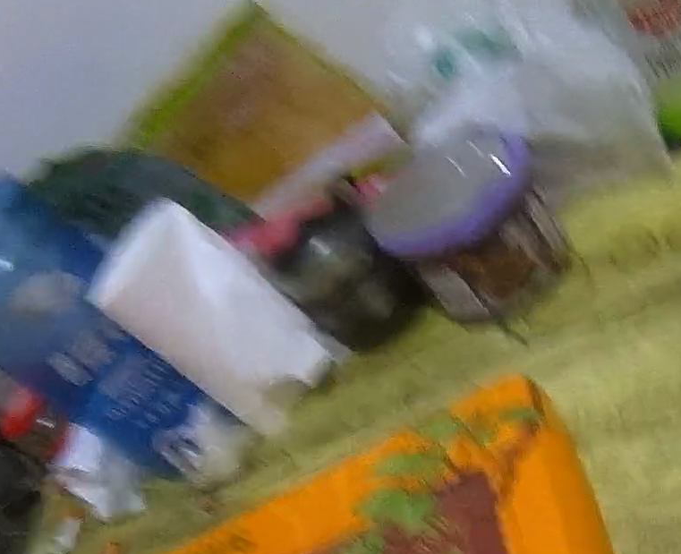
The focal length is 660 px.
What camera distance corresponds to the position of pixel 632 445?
10.75 inches

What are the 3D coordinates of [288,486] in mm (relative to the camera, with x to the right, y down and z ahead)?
(-34, 128, 401)

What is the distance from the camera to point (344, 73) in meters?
0.46

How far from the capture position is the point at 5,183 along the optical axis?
39.2cm

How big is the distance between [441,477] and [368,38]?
30.1cm

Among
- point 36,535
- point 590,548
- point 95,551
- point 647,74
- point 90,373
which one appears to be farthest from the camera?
point 36,535

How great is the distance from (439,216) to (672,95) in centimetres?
17.2

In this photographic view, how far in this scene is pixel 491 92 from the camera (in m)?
0.38

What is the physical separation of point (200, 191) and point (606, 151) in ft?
0.92

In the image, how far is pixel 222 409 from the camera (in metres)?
0.44

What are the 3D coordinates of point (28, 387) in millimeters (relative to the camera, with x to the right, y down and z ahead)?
(-228, 67, 444)

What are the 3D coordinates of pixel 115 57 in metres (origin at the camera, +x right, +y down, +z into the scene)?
(-0.169, -0.168, 0.462)

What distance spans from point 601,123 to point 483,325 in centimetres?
13.9

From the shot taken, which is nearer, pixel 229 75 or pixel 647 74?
pixel 647 74

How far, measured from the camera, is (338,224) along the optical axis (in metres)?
0.42

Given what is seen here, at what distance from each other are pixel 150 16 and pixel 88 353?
234mm

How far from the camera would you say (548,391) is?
325mm

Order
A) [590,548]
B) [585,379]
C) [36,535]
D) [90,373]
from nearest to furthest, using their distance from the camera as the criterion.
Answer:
[590,548] → [585,379] → [90,373] → [36,535]

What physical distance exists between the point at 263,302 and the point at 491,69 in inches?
7.71

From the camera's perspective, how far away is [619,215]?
0.39 metres

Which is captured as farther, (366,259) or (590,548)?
(366,259)

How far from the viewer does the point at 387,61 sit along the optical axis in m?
0.45

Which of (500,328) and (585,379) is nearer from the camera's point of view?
(585,379)
